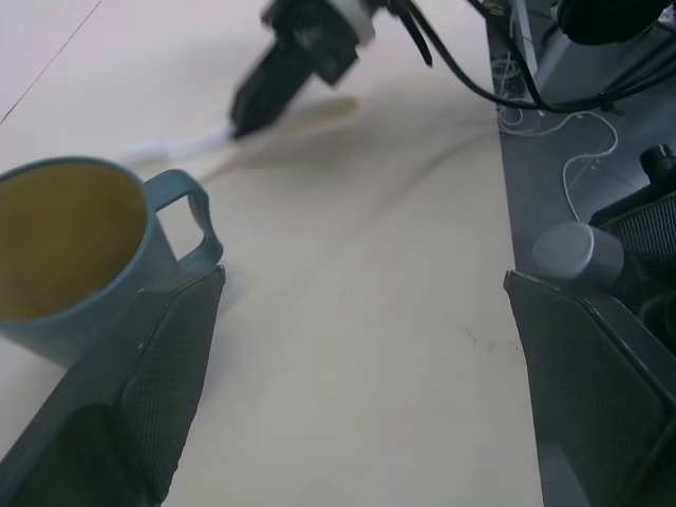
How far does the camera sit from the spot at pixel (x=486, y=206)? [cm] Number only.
30.5
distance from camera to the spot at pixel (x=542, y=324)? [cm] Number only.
8.5
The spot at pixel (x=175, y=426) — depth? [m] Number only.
0.073
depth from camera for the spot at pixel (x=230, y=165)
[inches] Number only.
12.3
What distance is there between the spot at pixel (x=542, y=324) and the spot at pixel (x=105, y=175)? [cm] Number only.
18.0
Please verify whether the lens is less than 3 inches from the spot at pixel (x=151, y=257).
no
